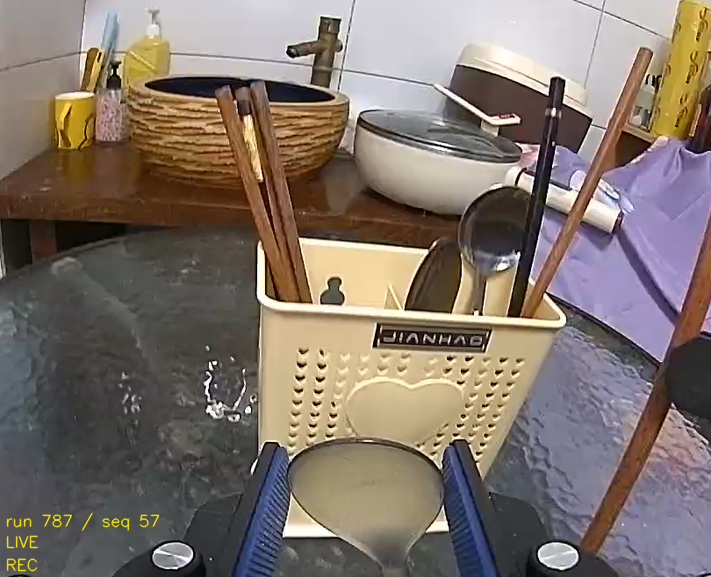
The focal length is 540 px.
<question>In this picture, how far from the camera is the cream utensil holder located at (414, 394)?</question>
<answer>24.3 centimeters</answer>
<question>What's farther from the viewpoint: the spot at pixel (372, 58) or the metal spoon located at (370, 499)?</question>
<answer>The spot at pixel (372, 58)</answer>
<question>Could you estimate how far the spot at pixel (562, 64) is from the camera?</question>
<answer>115.8 centimeters</answer>
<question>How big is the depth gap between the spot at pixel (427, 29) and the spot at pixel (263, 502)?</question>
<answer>99.7 centimeters</answer>
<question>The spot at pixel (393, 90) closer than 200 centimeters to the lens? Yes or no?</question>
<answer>Yes</answer>
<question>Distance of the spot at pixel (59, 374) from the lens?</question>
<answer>37.2 centimeters</answer>
